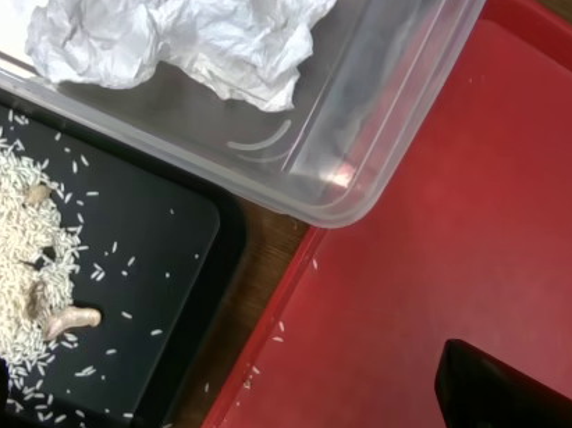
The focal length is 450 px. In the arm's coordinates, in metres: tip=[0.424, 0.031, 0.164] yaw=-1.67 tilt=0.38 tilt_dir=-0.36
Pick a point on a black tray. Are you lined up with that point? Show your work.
Black tray: at (152, 231)
Where the gripper would land: (190, 235)
Error right in the picture ≈ -0.022 m
Error up in the picture ≈ 0.003 m
Picture right, in the arm's axes = (cos(yaw), sin(yaw)) = (cos(-1.67), sin(-1.67)) = (-0.099, -0.995)
Picture up, in the arm's axes = (-sin(yaw), cos(yaw)) = (0.995, -0.099)
Move = error right * picture right + error up * picture up = -0.022 * (-0.099, -0.995) + 0.003 * (0.995, -0.099) = (0.005, 0.022) m
Target = tip + move = (0.424, 0.031) + (0.005, 0.022) = (0.429, 0.053) m
Distance to move = sqrt(0.005^2 + 0.022^2) = 0.023 m
Lined up (within 0.02 m)? 0.023 >= 0.02, so no
